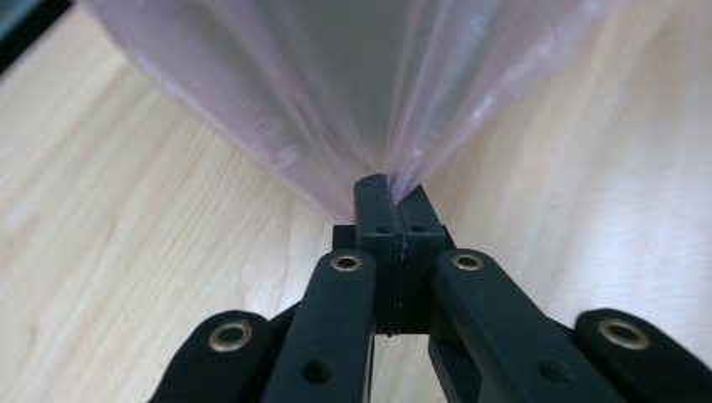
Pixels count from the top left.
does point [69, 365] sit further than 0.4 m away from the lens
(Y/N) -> N
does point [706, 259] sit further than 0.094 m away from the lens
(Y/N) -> Y
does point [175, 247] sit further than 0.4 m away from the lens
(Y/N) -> N
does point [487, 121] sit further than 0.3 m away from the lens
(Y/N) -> N
